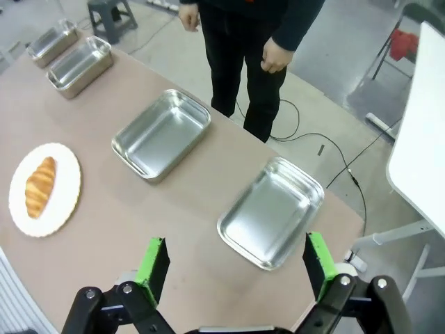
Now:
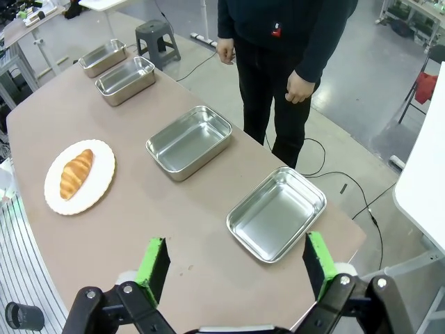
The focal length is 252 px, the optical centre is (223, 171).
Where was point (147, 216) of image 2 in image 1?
[127, 228]
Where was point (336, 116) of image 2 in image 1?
[308, 74]
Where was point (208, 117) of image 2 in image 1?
[180, 101]
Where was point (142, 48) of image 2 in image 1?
[96, 20]
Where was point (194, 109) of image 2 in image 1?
[163, 95]
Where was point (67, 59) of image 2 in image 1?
[19, 44]
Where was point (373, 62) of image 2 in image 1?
[342, 18]
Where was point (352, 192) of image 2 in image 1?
[330, 153]
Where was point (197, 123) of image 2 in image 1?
[167, 110]
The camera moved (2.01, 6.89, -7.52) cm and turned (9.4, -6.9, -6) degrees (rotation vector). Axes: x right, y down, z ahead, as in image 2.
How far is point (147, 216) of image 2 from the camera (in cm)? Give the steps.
Match in image 1: (127, 228)
Lens distortion: too large to triangulate
Depth by eye ≈ 52.5 cm
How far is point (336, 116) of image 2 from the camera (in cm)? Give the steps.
Match in image 1: (308, 74)
Lens distortion: too large to triangulate
Depth by eye ≈ 184.6 cm
